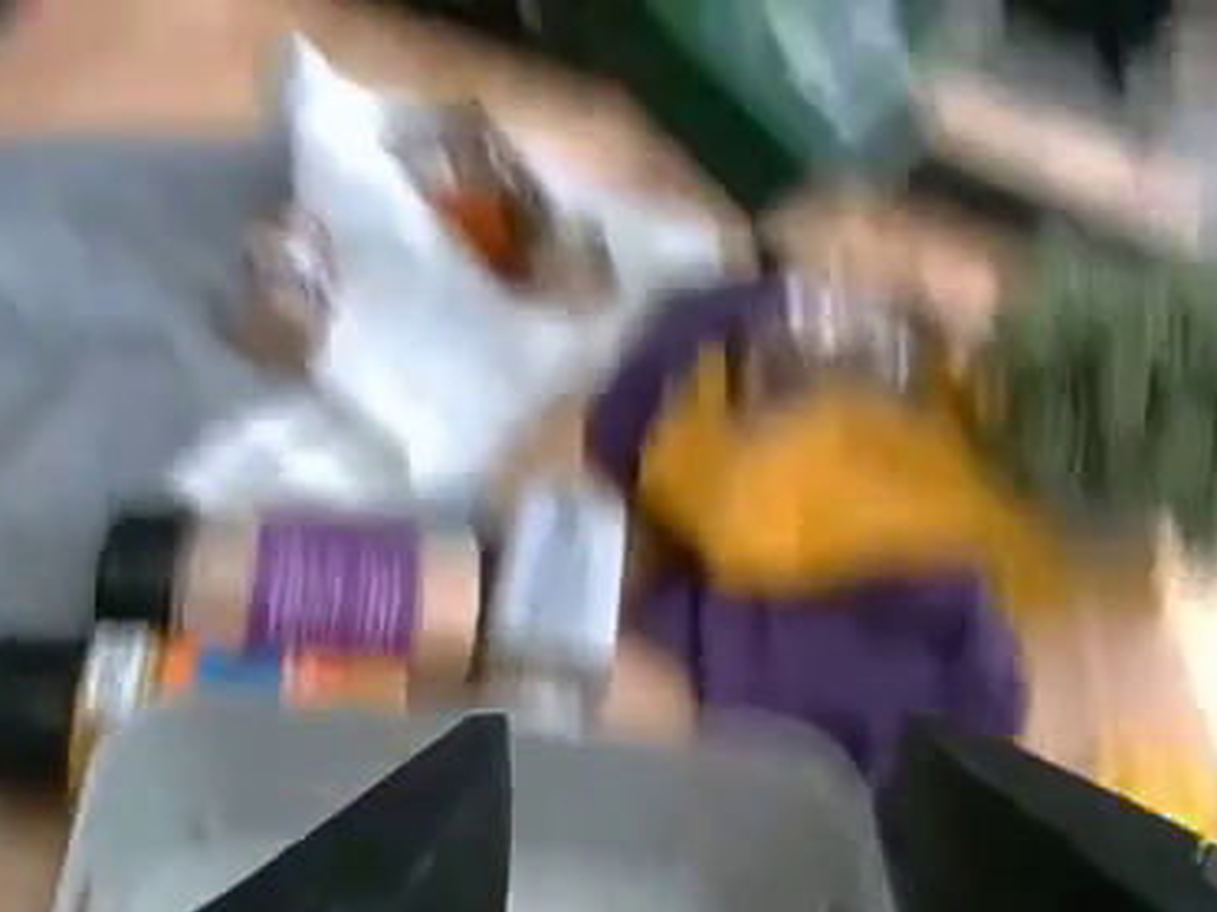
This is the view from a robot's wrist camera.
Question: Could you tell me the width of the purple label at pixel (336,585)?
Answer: The physical width of the purple label at pixel (336,585) comes out to 4.8 cm.

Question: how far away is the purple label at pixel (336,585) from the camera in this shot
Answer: The purple label at pixel (336,585) sits 32.1 cm from the camera.

